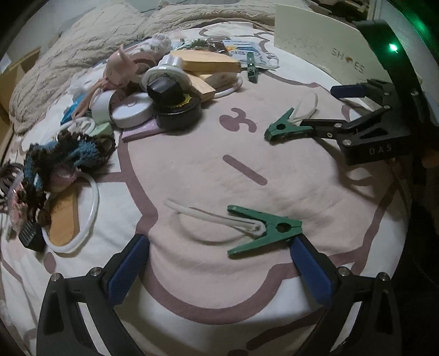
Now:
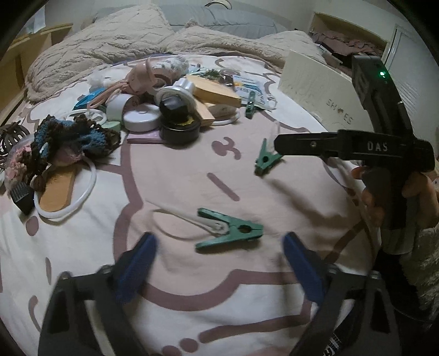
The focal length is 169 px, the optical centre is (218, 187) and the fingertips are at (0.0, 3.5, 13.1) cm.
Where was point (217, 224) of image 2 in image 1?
[252, 224]
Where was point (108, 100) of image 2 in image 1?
[91, 103]
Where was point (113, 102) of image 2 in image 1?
[97, 103]
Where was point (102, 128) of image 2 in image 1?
[90, 137]
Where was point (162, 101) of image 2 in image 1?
[149, 85]
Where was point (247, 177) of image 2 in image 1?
[270, 151]
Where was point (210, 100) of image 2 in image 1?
[205, 71]
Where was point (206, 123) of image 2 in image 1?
[207, 97]
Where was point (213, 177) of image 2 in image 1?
[231, 160]
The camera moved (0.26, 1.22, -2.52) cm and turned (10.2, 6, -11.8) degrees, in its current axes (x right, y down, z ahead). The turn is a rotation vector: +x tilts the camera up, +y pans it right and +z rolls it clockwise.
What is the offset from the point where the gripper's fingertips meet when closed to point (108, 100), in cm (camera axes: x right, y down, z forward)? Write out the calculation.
In image 1: (91, 103)
Lens distortion: significant, but it mostly cancels in the depth
With the camera's turn undone = (91, 103) rotated by (-10.2, -6, 11.8) degrees = (91, 108)
Parallax in x = 91 - 108 = -17 px
Pixels from centre = 91 - 218 = -127 px
Depth = (focal length * move right - pixels from centre * move ahead) / parallax = (169 * 0.26 - (-127) * (-2.52)) / (-17) = (43.94 - 320.04) / (-17) = -276.1 / (-17) = 16.2 cm
Right of the camera ~ -14.1 cm
Down from the camera ~ -11.3 cm
From the fingertips = (right, down, depth) - fingertips = (-14.1, -11.3, 16.2) - (0.0, 3.5, 13.1) = (-14.1, -14.8, 3.1) cm
Between the fingers? no
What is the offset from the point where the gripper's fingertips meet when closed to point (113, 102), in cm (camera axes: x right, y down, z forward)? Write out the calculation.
In image 1: (97, 103)
Lens distortion: significant, but it mostly cancels in the depth
With the camera's turn undone = (97, 103) rotated by (-10.2, -6, 11.8) degrees = (97, 109)
Parallax in x = 97 - 113 = -16 px
Pixels from centre = 97 - 218 = -121 px
Depth = (focal length * move right - pixels from centre * move ahead) / parallax = (169 * 0.26 - (-121) * (-2.52)) / (-16) = (43.94 - 304.92) / (-16) = -260.98 / (-16) = 16.3 cm
Right of the camera ~ -13.2 cm
Down from the camera ~ -10.9 cm
From the fingertips = (right, down, depth) - fingertips = (-13.2, -10.9, 16.3) - (0.0, 3.5, 13.1) = (-13.2, -14.4, 3.2) cm
Between the fingers? no
